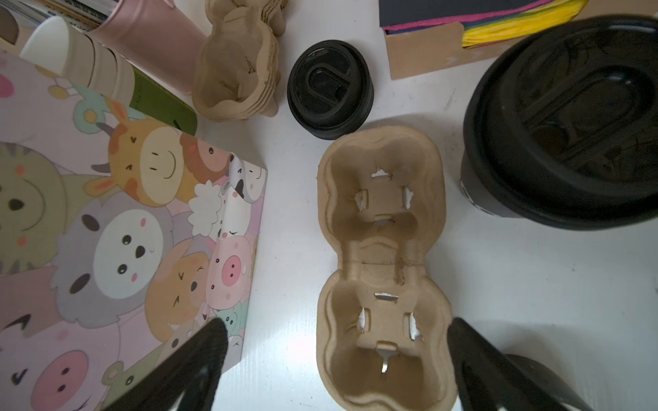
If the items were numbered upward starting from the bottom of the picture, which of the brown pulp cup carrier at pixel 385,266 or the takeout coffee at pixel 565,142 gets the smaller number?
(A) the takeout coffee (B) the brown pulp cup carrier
B
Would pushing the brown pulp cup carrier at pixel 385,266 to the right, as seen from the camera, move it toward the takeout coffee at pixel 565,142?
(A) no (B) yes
B
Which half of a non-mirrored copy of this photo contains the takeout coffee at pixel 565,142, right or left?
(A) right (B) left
A
